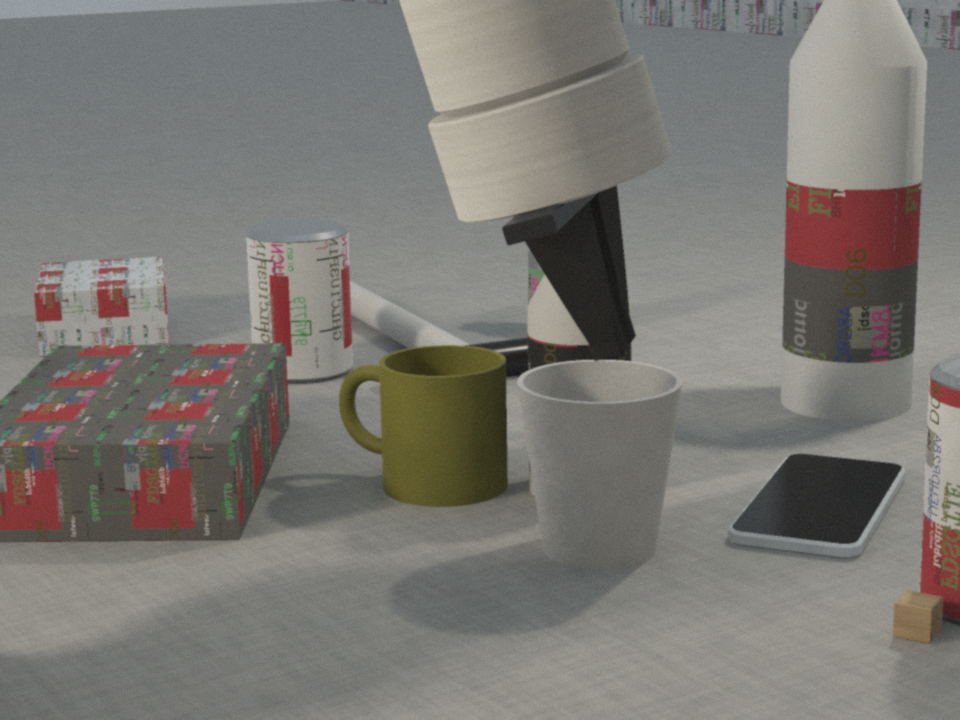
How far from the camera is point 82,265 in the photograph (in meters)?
1.473

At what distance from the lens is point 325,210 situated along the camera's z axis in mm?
2009

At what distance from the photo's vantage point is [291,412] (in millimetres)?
1227

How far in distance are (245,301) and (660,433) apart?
0.719 metres

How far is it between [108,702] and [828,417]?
57.4cm

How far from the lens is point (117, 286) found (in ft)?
4.562

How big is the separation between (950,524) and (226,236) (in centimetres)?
115.2

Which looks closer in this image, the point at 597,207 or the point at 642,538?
the point at 597,207

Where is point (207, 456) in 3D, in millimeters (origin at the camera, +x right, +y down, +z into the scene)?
(-149, 53, 973)

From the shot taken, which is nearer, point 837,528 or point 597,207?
point 597,207

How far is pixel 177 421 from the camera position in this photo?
39.78 inches

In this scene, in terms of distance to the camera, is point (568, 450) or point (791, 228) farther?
point (791, 228)

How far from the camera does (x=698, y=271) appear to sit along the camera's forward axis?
1655 millimetres

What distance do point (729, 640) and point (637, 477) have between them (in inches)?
4.35

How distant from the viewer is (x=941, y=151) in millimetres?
2368

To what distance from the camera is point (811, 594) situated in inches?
35.28

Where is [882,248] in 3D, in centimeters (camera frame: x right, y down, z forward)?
(26.1, -7.2, 115.6)
